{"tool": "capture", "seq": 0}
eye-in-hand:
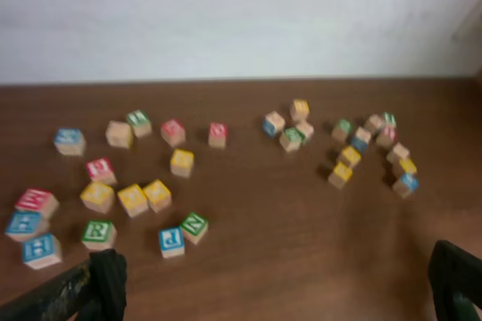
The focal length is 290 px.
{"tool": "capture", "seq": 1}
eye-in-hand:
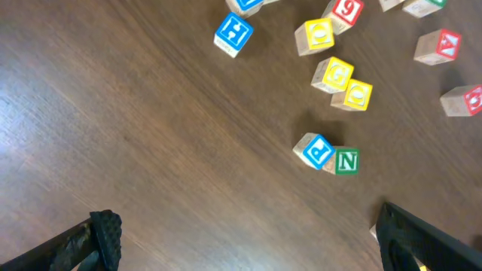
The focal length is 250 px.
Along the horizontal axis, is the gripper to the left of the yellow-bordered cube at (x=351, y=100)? Yes
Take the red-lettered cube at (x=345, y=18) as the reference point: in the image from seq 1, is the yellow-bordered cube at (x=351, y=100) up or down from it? down
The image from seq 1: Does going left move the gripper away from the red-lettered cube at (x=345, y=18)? Yes
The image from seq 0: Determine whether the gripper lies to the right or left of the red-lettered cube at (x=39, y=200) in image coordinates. right
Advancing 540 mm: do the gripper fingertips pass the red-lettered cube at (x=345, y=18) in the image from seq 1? Yes
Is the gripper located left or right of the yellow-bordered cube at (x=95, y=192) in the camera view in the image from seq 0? right
